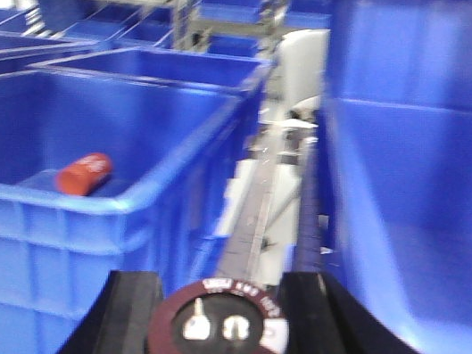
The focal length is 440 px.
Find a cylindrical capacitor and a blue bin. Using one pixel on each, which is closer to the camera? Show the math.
Cylindrical capacitor: pixel (218, 335), depth ≈ 9.0 cm
Blue bin: pixel (37, 249), depth ≈ 27.6 cm
Compare the depths: 9.0 < 27.6
Closer: cylindrical capacitor
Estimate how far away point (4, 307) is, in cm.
30.0
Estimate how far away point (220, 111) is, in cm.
53.5
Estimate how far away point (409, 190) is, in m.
0.604
